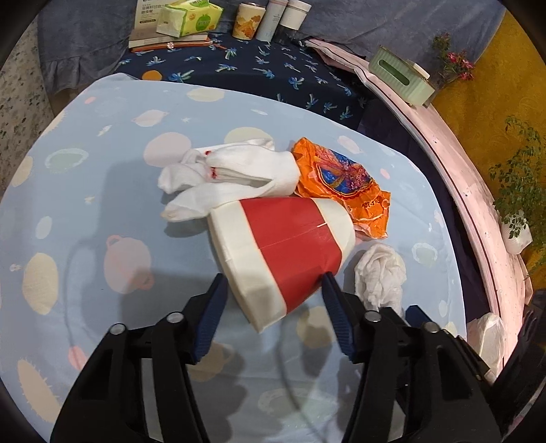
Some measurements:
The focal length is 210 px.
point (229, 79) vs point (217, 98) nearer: Point (217, 98)
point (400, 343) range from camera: 6.1 cm
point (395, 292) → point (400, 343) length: 10.3 cm
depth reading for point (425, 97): 43.4 cm
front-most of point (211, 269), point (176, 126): Point (211, 269)
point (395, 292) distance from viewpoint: 14.8 cm
